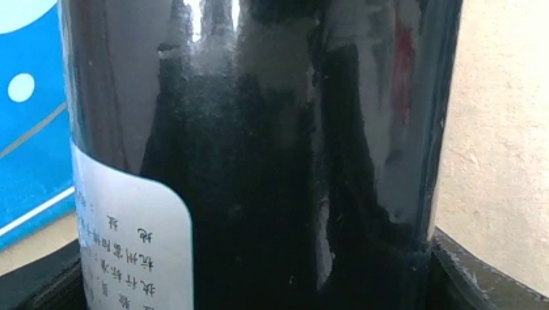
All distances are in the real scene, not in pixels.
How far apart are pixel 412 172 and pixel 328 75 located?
0.070 ft

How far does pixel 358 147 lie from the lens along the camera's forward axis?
0.239 feet

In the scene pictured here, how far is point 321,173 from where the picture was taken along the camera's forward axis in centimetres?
7.2

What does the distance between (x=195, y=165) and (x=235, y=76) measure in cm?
1.3

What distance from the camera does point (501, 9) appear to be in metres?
0.273

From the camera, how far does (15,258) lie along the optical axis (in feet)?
0.985

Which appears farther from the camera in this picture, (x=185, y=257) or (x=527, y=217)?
(x=527, y=217)

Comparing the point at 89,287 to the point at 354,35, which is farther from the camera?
the point at 89,287

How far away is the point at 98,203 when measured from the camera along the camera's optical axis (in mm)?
83

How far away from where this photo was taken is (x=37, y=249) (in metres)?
0.299

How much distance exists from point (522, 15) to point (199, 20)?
0.250 m

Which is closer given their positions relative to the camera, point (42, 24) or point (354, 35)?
point (354, 35)

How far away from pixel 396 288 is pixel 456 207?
0.191 meters

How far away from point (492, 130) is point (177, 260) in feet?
0.735

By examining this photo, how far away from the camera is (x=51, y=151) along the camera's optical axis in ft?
0.969

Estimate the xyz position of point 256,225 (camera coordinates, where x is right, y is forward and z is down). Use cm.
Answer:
(-0.2, 7.4, 0.9)

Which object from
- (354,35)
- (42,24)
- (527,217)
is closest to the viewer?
(354,35)

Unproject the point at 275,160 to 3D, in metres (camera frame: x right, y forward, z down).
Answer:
(0.000, 0.071, 0.001)

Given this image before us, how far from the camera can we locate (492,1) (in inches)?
10.80

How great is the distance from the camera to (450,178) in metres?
0.267

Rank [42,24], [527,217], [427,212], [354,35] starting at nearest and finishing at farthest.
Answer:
1. [354,35]
2. [427,212]
3. [527,217]
4. [42,24]

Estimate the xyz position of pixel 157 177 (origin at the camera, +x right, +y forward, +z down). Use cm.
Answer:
(-1.5, 7.4, 0.3)

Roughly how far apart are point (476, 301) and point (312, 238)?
0.036 metres
